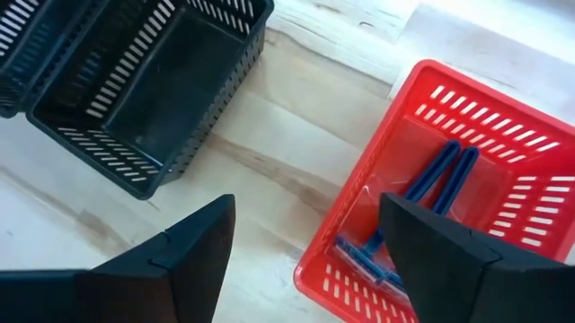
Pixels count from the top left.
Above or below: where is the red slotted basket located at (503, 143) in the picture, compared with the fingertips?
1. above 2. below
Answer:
1
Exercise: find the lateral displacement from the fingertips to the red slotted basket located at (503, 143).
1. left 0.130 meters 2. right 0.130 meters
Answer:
2
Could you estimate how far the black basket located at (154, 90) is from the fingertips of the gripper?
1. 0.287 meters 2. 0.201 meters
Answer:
2
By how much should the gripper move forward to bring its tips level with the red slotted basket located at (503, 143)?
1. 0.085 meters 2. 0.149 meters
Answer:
1
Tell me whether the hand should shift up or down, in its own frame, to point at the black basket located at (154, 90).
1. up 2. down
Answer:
1
